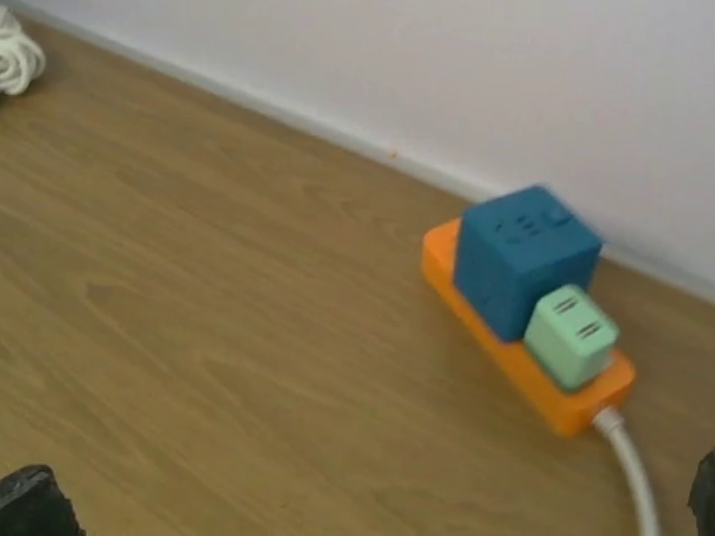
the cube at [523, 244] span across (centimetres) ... 7.7
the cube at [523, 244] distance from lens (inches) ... 13.9
